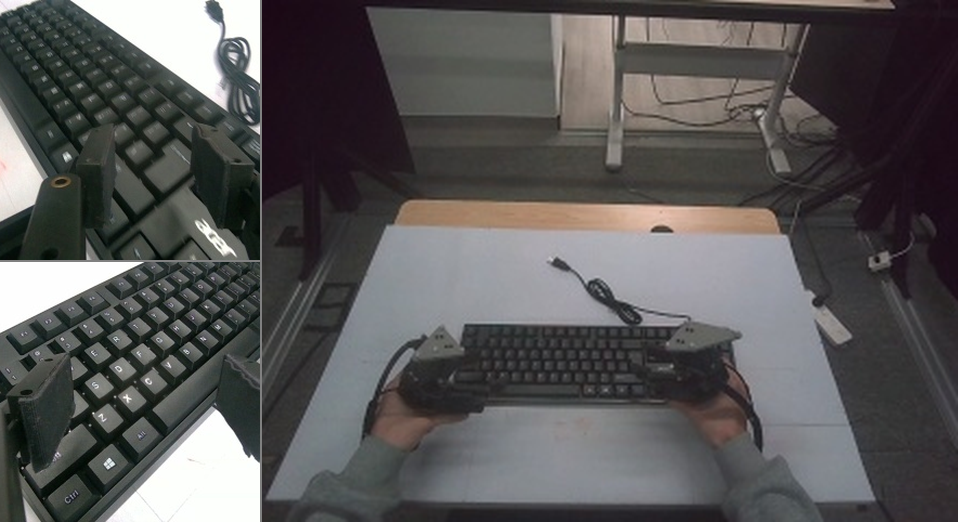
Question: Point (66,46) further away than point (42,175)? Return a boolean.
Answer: True

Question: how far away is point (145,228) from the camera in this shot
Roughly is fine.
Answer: Approximately 126 mm.

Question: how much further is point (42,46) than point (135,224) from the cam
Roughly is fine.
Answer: Approximately 98 mm.

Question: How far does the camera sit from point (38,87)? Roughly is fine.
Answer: Approximately 194 mm.

